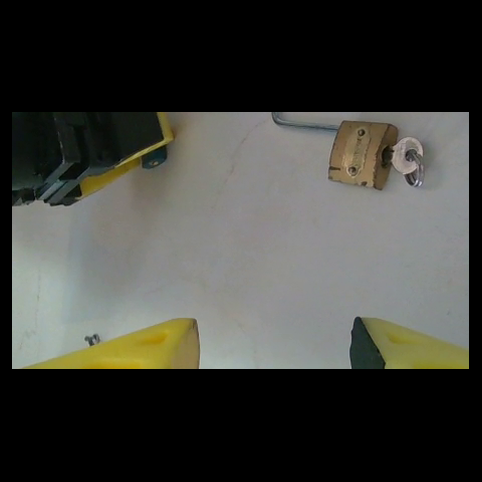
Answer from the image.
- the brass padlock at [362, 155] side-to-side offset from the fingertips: 38 millimeters right
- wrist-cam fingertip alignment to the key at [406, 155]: 57 millimeters right, 11 millimeters up
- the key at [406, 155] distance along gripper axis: 93 millimeters
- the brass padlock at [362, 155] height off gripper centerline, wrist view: 9 millimeters up
